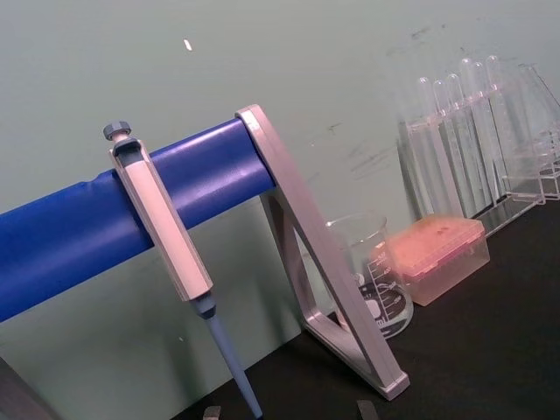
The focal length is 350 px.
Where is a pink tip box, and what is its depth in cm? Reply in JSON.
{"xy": [434, 253], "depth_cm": 40.0}
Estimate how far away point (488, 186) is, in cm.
53.4
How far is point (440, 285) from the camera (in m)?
0.403
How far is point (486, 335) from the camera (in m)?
0.328
